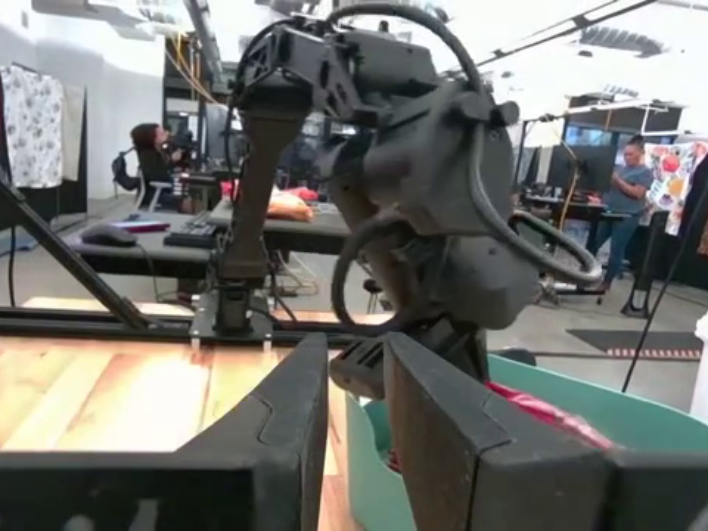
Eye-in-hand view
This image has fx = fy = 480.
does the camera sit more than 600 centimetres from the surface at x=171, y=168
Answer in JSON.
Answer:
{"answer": false}
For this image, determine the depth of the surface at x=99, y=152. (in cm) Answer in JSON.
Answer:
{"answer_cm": 492.0}
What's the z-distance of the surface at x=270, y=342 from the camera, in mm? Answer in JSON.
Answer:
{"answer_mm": 712}
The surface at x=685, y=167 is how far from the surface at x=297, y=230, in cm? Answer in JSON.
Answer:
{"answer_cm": 496.3}
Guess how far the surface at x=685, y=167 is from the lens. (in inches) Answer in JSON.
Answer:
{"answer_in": 185.2}
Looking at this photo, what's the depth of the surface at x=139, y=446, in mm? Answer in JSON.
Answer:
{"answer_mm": 451}
